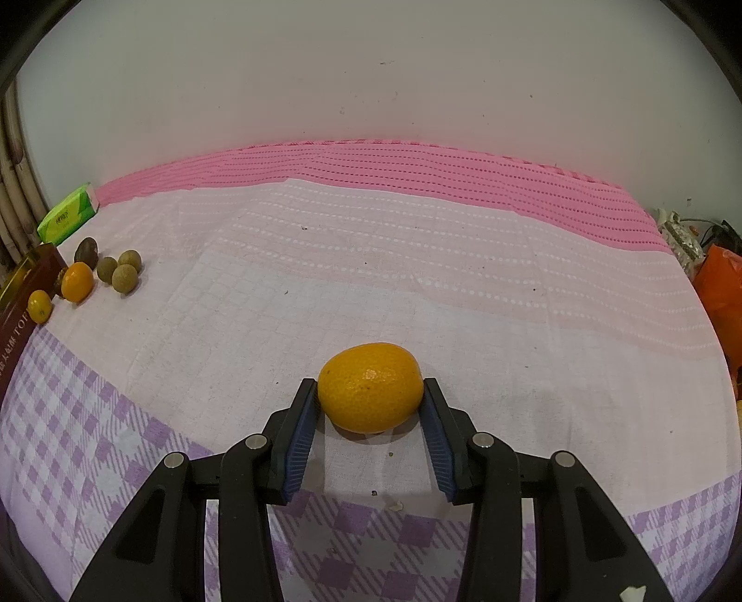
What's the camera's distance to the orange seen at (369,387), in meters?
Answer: ~0.099 m.
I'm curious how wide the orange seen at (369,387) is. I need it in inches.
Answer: ~1.6 in.
